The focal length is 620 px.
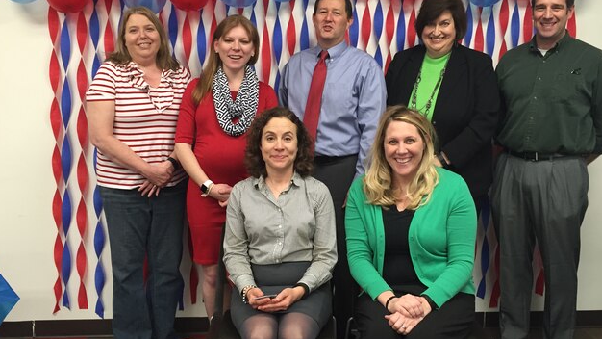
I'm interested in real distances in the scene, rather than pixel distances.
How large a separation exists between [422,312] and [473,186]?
0.83 metres

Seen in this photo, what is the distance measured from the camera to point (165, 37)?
279 centimetres

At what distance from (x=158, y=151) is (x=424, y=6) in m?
1.32

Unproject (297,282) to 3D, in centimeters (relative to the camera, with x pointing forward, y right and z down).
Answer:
(227, -1, 41)

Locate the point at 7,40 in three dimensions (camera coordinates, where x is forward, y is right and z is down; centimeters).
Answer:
(305, -141, -62)

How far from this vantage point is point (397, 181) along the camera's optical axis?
2298 mm

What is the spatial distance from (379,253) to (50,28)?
194 cm

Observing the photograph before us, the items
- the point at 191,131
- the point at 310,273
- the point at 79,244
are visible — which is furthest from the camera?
the point at 79,244

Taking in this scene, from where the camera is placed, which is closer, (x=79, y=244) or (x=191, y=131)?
(x=191, y=131)

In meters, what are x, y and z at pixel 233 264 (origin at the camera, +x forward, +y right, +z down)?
(2.29, -0.25, 0.35)

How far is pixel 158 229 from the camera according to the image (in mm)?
2877

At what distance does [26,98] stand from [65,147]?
0.98ft

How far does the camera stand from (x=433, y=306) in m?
2.13

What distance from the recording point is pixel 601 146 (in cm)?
273

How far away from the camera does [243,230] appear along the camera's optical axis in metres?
2.34

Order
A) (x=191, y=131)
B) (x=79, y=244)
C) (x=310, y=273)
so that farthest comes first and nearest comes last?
(x=79, y=244) → (x=191, y=131) → (x=310, y=273)

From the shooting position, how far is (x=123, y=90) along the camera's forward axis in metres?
2.68

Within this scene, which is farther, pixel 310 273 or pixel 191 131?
pixel 191 131

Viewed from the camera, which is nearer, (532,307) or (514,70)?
(514,70)

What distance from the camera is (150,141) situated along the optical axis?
8.96ft

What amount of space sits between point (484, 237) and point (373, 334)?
1.34 m

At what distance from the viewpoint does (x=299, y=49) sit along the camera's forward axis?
3062mm

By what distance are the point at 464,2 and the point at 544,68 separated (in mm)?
589
